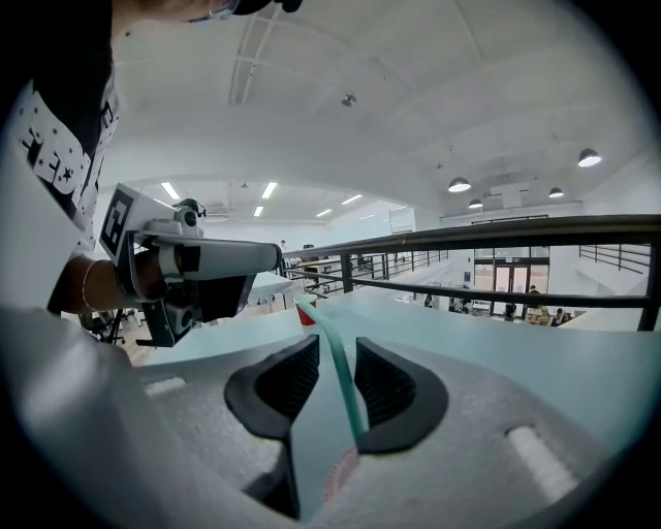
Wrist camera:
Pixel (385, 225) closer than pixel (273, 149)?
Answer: No.
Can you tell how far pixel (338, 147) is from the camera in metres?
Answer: 2.81
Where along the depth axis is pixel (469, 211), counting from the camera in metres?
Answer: 5.43
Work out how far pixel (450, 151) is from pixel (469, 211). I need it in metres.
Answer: 3.48
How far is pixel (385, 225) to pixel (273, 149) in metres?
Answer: 4.80
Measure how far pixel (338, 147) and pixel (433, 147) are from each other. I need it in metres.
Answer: 2.86
